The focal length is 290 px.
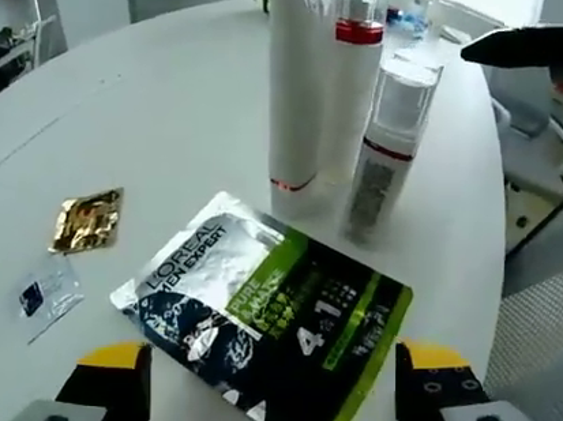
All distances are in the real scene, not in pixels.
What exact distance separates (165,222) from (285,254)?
0.308ft

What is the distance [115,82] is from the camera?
402 millimetres

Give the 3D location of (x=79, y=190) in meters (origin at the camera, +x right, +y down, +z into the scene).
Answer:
(-0.193, -0.021, 0.227)

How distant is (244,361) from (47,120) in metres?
0.459

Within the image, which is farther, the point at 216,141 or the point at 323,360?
the point at 216,141

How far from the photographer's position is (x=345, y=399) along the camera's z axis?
0.420 ft

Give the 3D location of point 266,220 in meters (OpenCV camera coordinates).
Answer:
(-0.011, 0.007, 0.207)

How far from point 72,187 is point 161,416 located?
0.740ft

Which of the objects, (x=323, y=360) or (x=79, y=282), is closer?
(x=323, y=360)

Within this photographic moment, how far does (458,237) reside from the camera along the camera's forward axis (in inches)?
8.10

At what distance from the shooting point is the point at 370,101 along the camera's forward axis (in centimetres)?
18.8

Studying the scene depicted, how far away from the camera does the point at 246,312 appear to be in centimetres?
16.0

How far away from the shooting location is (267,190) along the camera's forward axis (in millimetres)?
232

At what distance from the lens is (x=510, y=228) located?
4.025 ft

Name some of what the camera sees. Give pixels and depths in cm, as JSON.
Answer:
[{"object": "white table", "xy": [171, 94], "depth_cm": 35.2}, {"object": "flat sachet", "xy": [265, 318], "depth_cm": 15.8}]

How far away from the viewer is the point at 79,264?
17.6 centimetres

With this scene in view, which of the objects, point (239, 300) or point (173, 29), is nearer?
point (239, 300)

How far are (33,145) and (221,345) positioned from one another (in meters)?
0.382
